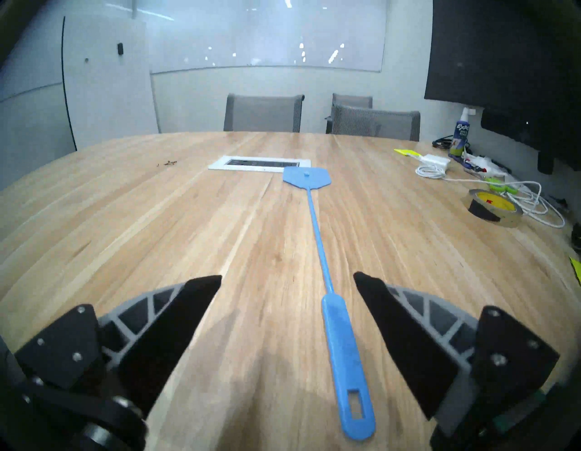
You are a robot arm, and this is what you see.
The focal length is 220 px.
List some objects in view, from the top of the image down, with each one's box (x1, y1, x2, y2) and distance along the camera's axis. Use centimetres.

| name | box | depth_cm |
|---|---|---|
| whiteboard | [0, 0, 388, 101] | 221.5 |
| whiteboard | [63, 15, 158, 150] | 173.5 |
| gray mesh chair | [325, 93, 373, 134] | 231.0 |
| gray mesh chair | [224, 94, 305, 133] | 122.2 |
| gray mesh chair | [332, 105, 420, 141] | 104.5 |
| blue spray bottle | [449, 107, 475, 156] | 71.4 |
| white power adapter | [416, 154, 451, 178] | 55.3 |
| blue fly swatter | [283, 166, 375, 440] | 13.5 |
| tape roll | [463, 189, 523, 227] | 33.1 |

